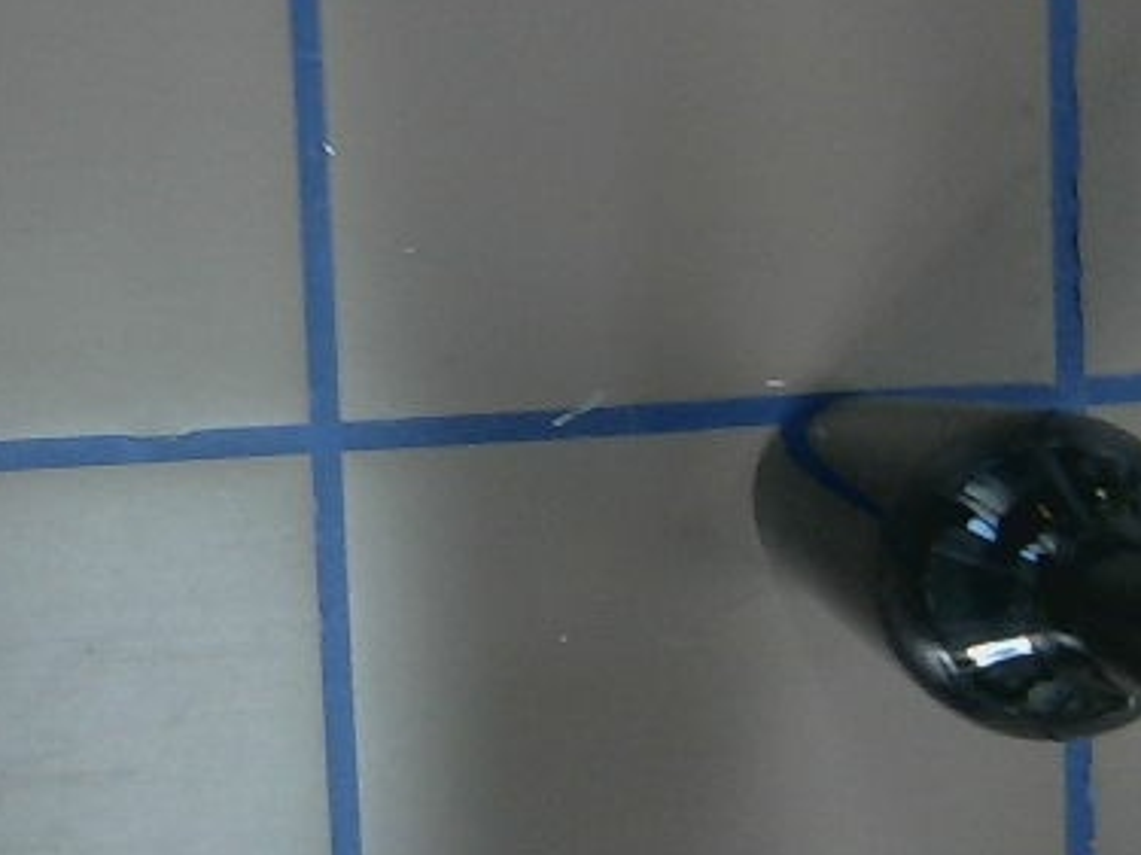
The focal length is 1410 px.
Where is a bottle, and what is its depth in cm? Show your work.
Location: (1026, 549)
Edges: (1064, 737), (1103, 423)
Span in pixels = sqrt((1103 - 1064)^2 + (737 - 423)^2) = 316 px
Actual span ≈ 6.8 cm
Distance from the camera = focal length * actual span / span in pixels = 1410 * 6.8 / 316 = 30.3 cm
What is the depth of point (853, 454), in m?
0.377
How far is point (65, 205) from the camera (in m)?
0.448
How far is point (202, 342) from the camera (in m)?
0.451
